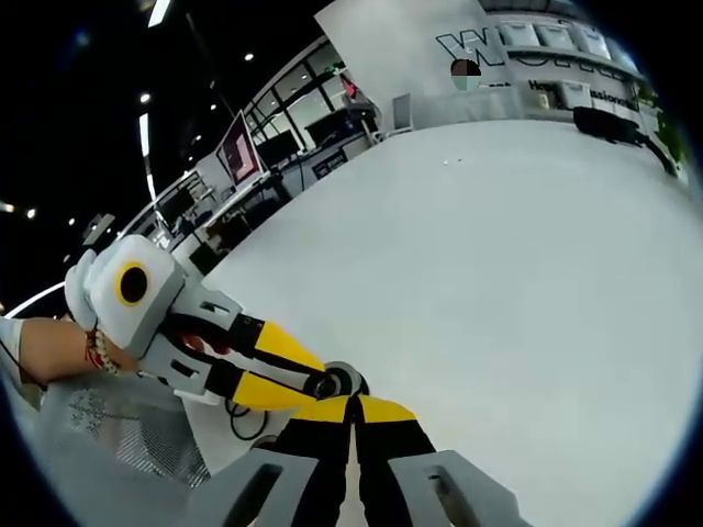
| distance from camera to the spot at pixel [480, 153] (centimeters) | 38.5 |
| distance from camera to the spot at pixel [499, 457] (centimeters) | 7.7 |
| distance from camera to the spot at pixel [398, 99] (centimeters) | 170.4 |
